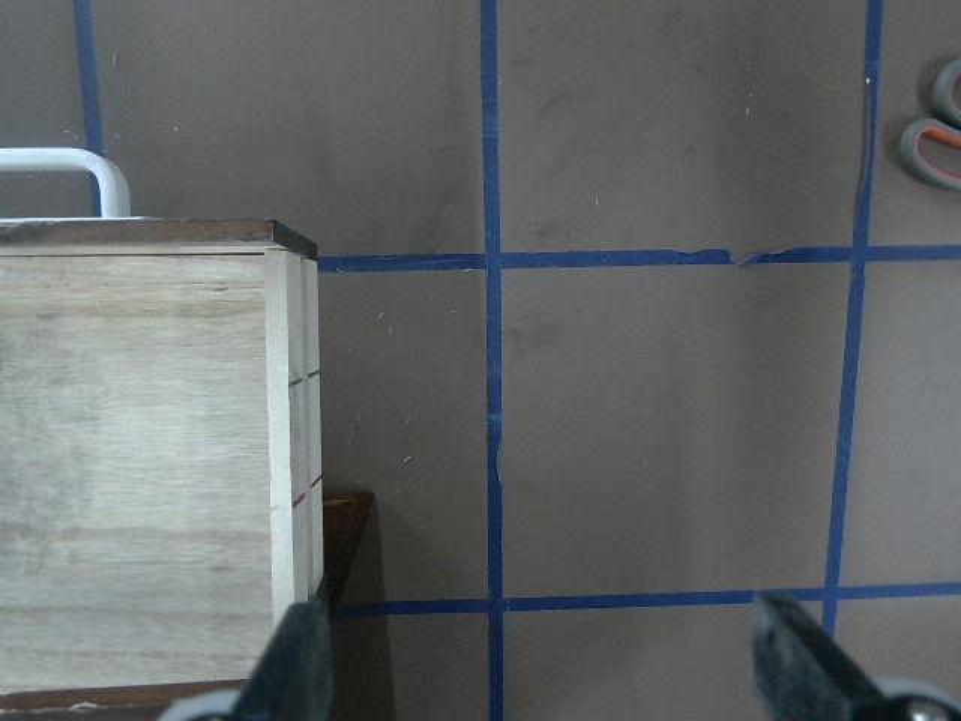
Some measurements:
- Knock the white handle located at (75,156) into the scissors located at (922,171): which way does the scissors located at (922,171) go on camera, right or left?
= right
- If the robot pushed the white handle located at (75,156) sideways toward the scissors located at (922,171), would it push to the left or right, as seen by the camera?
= right
